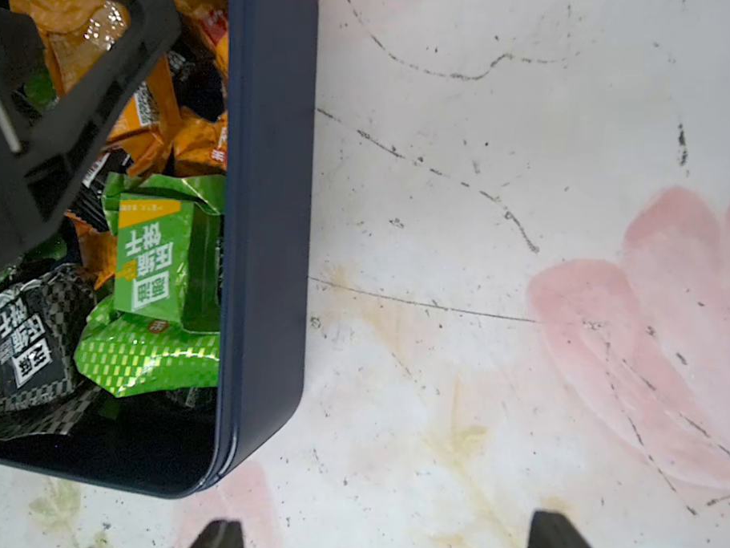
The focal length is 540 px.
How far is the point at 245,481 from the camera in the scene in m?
0.24

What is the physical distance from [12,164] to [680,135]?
19.1cm

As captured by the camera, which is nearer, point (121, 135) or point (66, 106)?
point (66, 106)

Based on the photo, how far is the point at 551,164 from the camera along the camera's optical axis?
0.19 m

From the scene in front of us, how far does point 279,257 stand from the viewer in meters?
0.20

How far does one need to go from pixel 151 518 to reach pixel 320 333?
0.12 metres

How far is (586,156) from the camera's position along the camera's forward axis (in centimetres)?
18.8

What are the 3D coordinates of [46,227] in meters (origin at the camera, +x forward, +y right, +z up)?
(0.108, -0.063, 0.009)

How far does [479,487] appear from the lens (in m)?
0.21

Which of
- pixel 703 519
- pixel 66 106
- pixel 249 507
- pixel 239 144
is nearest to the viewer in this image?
pixel 66 106

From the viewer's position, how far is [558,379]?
19.8 centimetres

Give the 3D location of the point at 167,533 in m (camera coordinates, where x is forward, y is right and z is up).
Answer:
(0.255, -0.089, -0.109)

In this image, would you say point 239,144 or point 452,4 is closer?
point 239,144

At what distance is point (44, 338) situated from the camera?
0.21m

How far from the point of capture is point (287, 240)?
0.661 ft

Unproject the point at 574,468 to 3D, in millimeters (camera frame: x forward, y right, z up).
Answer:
(199, 77, -65)

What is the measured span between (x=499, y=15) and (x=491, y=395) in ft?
0.43

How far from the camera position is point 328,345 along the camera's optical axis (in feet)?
0.73

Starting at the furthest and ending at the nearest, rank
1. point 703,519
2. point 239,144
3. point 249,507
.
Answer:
1. point 249,507
2. point 703,519
3. point 239,144

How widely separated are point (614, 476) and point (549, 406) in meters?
0.03

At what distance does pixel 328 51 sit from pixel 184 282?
100 millimetres

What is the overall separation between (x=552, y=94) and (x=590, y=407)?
0.11 meters
